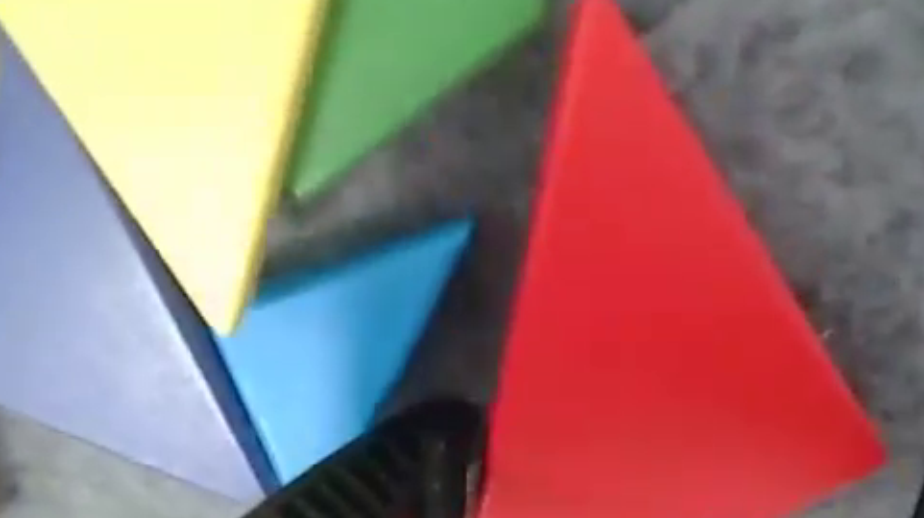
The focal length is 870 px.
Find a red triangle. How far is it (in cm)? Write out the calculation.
Location: (652, 340)
Endpoints: (509, 328), (858, 399)
Span in the image = sqrt((858 - 509)^2 + (399 - 328)^2) = 356 px
Actual span ≈ 4.4 cm
Depth = focal length * actual span / span in the image = 870 * 4.4 / 356 = 10.8 cm
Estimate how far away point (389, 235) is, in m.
0.110
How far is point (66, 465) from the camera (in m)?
0.126
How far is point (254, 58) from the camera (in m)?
0.088
